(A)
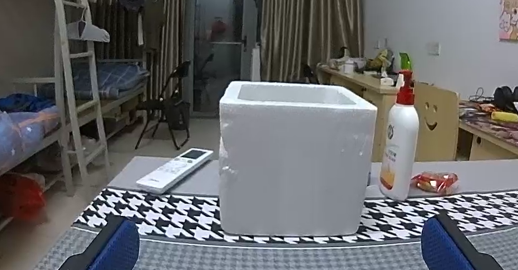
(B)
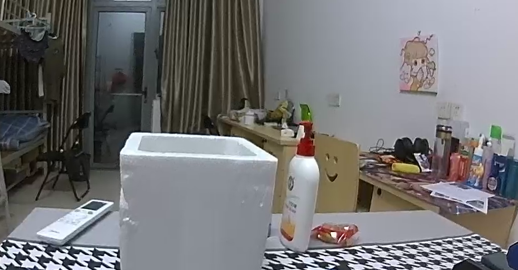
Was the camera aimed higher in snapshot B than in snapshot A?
yes
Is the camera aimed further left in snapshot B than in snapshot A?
no
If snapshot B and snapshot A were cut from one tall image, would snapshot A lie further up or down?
down
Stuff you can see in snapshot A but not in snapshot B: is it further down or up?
down
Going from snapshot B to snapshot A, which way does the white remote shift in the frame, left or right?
right
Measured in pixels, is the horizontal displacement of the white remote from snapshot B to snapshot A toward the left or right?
right
